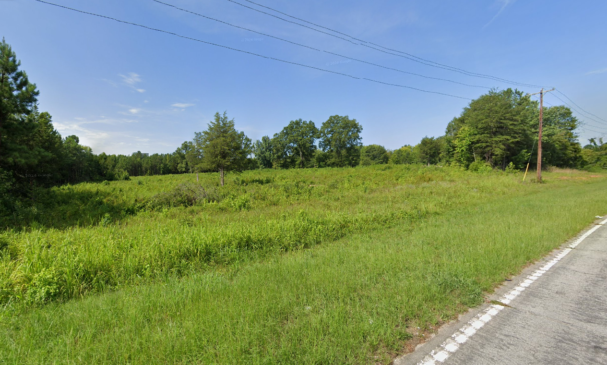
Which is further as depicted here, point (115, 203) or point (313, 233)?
point (115, 203)

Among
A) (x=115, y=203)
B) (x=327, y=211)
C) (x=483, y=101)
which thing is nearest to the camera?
(x=327, y=211)

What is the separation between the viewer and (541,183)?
81.0 feet

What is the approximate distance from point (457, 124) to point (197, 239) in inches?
2753

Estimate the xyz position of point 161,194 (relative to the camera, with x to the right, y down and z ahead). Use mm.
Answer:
(-8090, 672, 13914)

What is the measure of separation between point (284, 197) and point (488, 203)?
11.4 m

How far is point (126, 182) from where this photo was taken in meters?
33.3

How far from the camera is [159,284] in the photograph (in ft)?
13.9

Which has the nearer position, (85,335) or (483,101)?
(85,335)

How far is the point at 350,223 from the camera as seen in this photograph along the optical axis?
28.4 feet

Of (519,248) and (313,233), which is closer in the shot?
(519,248)

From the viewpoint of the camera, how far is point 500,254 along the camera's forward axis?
5066mm

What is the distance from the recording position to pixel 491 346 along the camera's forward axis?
103 inches

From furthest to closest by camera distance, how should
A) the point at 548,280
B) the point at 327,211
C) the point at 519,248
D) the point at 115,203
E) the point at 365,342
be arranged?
the point at 115,203, the point at 327,211, the point at 519,248, the point at 548,280, the point at 365,342

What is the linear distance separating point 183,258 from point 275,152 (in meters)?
59.7

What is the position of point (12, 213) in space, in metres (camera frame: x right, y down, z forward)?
(-12.32, 1.33, 10.30)

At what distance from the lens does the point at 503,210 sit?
1036cm

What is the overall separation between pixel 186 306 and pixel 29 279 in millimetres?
3250

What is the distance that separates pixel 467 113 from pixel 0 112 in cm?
5917

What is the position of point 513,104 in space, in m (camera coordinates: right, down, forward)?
(36.53, -13.55, 42.31)

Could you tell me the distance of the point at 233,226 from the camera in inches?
301

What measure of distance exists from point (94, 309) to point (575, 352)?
569 centimetres

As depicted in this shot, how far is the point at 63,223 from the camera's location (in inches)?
371
